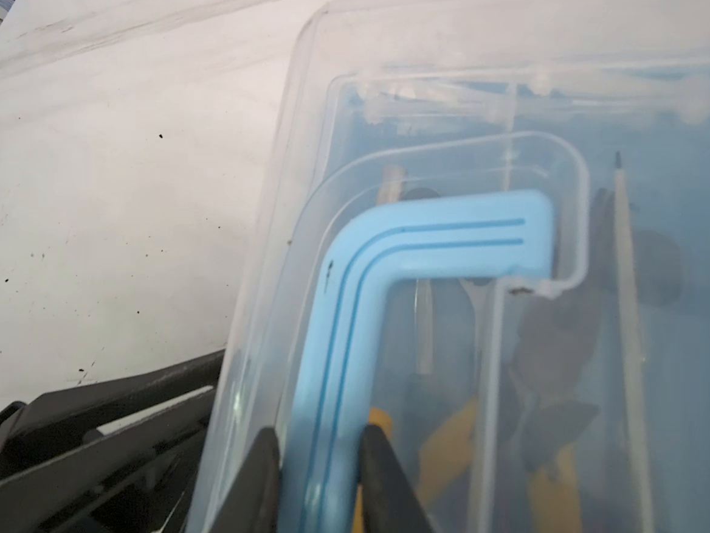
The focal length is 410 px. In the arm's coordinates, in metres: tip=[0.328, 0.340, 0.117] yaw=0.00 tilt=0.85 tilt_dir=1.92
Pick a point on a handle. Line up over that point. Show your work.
Handle: at (441, 243)
Spot straight below the gripper: (309, 454)
Error right in the picture ≈ 0.033 m
Error up in the picture ≈ 0.044 m
Picture right, in the arm's axes = (cos(yaw), sin(yaw)) = (cos(0.00), sin(0.00)) = (1.000, 0.000)
Picture up, in the arm's axes = (-sin(yaw), cos(yaw)) = (0.000, 1.000)
Move = error right × picture right + error up × picture up = 0.033 × (1.000, 0.000) + 0.044 × (0.000, 1.000) = (0.033, 0.044) m
Target = tip + move = (0.328, 0.340) + (0.033, 0.044) = (0.361, 0.384) m
Distance to move = √(0.033² + 0.044²) = 0.055 m
Lined up to begin with (within 0.02 m)? 0.055 ≥ 0.02, so no
